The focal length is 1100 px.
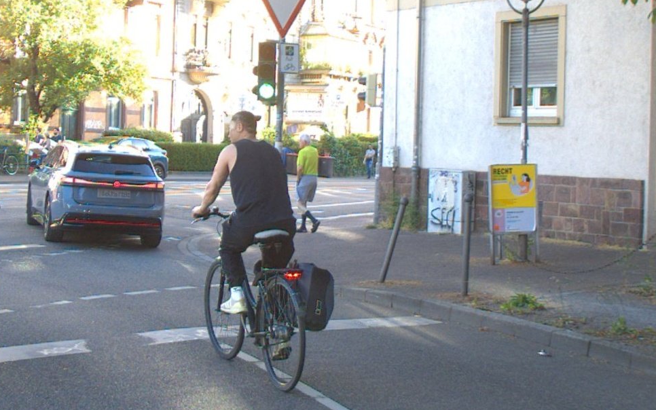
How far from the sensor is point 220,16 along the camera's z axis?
59012 millimetres

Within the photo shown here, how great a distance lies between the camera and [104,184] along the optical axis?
1648 centimetres

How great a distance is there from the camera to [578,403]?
704 cm

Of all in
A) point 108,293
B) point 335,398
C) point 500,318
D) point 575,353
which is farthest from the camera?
point 108,293

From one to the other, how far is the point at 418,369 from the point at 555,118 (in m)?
10.3

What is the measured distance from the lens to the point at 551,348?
29.9ft

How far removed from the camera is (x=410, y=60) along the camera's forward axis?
20127 millimetres

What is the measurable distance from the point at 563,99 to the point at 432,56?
10.2 feet

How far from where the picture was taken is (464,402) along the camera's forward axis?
700 centimetres

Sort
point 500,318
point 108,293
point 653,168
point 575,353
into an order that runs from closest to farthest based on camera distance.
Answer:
point 575,353 → point 500,318 → point 108,293 → point 653,168

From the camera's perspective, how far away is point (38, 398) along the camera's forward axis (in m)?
6.74

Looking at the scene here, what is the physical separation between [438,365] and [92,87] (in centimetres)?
3728

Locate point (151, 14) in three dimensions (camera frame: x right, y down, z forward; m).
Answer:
(-8.99, -9.23, 55.08)

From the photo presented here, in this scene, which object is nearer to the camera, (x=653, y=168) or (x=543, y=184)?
(x=653, y=168)

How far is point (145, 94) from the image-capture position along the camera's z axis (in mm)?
45108

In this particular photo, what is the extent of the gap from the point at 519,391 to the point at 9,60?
42.5 m

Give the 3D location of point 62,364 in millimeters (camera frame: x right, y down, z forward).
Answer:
(-1859, 1062, 7660)

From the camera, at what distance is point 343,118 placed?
225 ft

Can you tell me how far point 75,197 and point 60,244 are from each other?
91cm

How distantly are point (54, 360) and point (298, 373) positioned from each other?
1.77 meters

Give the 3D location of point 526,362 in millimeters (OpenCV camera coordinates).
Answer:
(1520, 1152, 8542)

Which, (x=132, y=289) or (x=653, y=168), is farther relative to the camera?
(x=653, y=168)

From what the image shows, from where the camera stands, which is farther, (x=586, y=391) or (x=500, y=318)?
(x=500, y=318)
